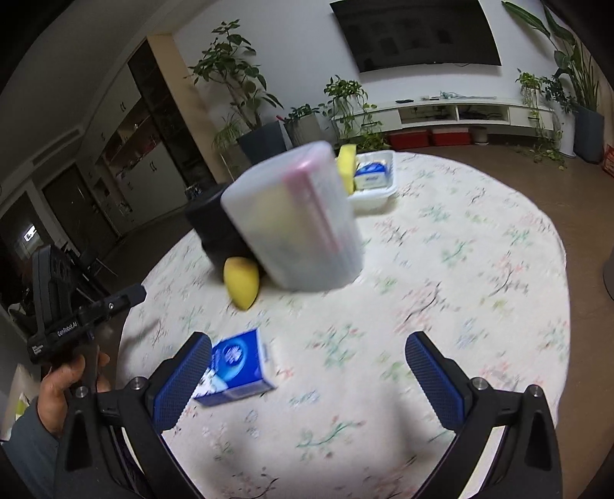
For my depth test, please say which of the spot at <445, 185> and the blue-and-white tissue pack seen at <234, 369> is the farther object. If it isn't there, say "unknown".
The spot at <445, 185>
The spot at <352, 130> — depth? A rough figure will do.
158 cm
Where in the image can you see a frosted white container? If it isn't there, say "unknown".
<296, 223>
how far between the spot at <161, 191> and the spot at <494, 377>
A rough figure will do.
353 cm
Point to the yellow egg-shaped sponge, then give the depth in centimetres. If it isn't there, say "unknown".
<241, 283>, 24 cm
